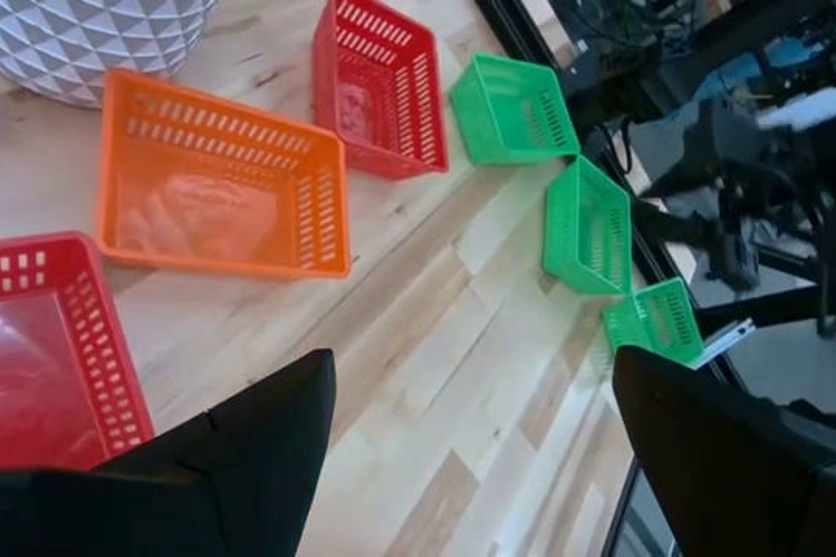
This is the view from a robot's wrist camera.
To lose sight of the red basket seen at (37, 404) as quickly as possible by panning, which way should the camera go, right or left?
right
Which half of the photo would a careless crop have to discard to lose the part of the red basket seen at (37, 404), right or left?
left
